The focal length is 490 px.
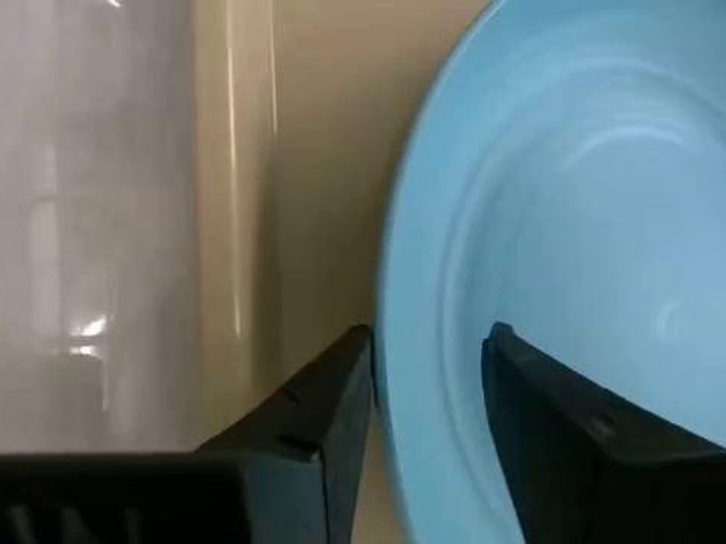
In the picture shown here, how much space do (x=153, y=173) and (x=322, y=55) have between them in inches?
2.23

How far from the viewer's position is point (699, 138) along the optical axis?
0.168 meters

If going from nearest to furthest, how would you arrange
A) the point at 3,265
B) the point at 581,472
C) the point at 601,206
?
the point at 581,472
the point at 3,265
the point at 601,206

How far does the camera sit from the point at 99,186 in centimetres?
12.8

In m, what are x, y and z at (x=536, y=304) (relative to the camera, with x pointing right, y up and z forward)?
(0.050, -0.009, 0.139)

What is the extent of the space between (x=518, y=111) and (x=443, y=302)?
6.1 cm

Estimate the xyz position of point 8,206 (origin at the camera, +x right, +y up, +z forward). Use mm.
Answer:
(-84, 16, 121)

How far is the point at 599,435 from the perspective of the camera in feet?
0.197

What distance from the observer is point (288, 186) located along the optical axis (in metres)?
0.133

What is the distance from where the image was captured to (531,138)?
0.144 meters

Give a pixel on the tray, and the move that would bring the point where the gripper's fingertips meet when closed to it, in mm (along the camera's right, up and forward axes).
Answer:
(315,250), offset (-29, 24, 24)

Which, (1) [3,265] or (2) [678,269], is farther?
(2) [678,269]

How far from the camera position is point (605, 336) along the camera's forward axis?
0.145m

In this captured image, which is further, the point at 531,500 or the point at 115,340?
the point at 115,340

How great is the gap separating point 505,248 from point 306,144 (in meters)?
0.063

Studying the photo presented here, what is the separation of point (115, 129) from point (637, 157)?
0.157 metres

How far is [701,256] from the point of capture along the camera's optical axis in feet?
0.542

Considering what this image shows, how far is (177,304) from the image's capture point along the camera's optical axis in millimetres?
128
